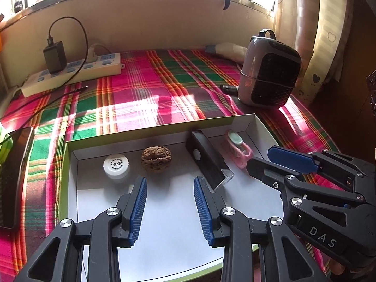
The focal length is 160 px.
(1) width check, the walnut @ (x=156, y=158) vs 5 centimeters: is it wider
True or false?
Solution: false
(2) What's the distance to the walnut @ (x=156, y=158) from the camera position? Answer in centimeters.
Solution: 15.8
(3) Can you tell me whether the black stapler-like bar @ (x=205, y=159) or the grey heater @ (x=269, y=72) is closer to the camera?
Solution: black stapler-like bar
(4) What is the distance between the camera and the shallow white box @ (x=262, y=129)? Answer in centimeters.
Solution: 19.2
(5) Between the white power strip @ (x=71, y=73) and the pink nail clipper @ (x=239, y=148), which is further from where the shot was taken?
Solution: white power strip
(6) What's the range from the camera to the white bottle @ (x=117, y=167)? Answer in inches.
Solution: 6.0
